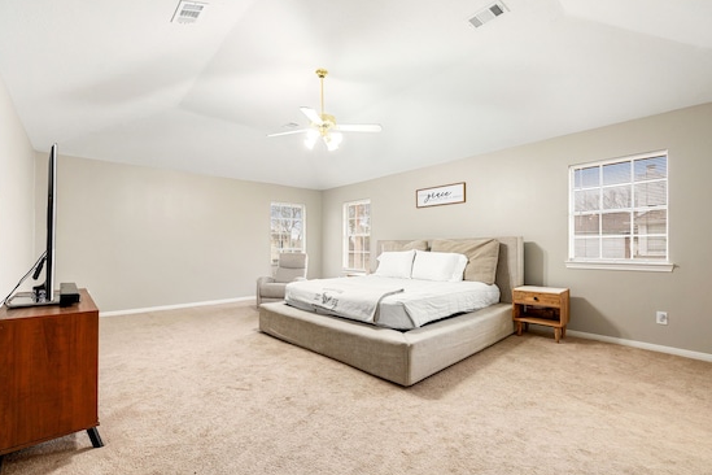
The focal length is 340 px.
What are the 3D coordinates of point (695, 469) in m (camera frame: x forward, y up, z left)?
(1.61, -1.15, -1.68)

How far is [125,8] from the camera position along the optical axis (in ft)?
7.96

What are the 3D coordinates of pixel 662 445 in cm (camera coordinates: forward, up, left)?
(180, -115, -169)

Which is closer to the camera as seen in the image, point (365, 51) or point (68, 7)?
point (68, 7)

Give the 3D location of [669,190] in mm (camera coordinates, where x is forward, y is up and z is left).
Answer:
(3394, 476, -3184)

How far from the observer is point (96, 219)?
5099 mm

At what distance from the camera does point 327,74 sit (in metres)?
3.60

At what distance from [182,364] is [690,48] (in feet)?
16.9

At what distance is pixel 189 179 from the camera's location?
19.6ft

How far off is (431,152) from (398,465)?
4417 millimetres

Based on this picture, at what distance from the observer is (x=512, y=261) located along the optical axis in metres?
4.32

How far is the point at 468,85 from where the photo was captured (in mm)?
3700

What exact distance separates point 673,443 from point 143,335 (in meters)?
4.90

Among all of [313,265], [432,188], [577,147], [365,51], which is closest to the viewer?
[365,51]

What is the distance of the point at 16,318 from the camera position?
5.28ft

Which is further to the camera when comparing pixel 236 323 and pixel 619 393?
pixel 236 323

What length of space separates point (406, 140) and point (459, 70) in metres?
1.66

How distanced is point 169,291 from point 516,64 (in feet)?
19.4

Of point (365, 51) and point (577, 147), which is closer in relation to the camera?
point (365, 51)

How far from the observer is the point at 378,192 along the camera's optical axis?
6439 mm

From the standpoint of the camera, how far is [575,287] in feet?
13.1

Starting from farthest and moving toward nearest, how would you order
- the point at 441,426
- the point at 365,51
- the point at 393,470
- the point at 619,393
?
the point at 365,51
the point at 619,393
the point at 441,426
the point at 393,470

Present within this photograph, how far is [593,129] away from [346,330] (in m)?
3.63
